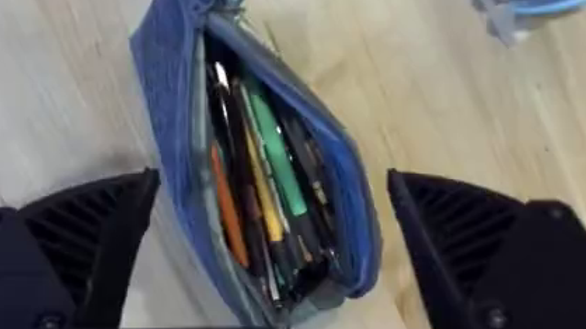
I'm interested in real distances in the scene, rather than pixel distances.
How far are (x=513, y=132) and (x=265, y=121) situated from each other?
223 millimetres

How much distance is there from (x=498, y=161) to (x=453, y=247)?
0.32m

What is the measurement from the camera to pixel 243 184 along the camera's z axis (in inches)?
13.22

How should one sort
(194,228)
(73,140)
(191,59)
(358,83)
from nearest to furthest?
(191,59), (194,228), (73,140), (358,83)

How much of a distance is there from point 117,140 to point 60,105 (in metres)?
0.04

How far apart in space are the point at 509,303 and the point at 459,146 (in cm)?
31.6

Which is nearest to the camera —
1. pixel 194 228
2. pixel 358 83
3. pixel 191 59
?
pixel 191 59

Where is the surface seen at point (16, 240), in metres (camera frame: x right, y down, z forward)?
(-0.072, 0.020, 0.131)

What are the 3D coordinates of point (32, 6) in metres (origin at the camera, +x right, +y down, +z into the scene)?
(-0.170, -0.104, 0.323)

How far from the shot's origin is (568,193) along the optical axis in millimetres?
452

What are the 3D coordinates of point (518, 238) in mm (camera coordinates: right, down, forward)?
(57, 19, 136)

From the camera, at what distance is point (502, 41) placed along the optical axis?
0.42 metres

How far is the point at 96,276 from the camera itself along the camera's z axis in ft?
0.42

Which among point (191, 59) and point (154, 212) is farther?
point (154, 212)

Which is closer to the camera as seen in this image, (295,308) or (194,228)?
(194,228)

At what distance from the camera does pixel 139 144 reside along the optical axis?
34.9 cm

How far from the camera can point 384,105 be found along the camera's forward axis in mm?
398

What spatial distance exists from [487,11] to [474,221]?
0.32 m

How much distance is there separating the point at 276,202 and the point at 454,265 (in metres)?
0.21

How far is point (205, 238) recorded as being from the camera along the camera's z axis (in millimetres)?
291

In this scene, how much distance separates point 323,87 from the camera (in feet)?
1.25

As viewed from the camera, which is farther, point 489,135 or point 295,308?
point 489,135

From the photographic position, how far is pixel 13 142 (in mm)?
326
